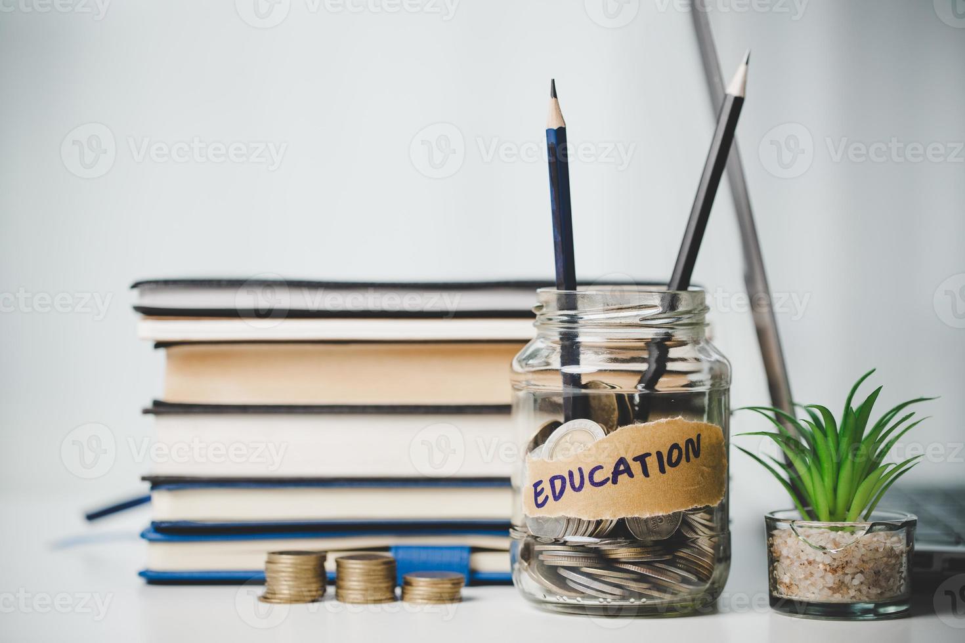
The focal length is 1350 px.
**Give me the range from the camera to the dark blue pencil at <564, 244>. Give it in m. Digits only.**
0.441

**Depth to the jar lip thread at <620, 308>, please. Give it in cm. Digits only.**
43.6

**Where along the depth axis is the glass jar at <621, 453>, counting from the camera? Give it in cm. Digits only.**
42.0

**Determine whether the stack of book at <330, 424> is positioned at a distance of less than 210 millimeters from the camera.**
No

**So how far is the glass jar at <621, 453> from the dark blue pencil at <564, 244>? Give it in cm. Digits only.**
7.2

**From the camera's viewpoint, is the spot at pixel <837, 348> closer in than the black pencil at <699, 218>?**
No

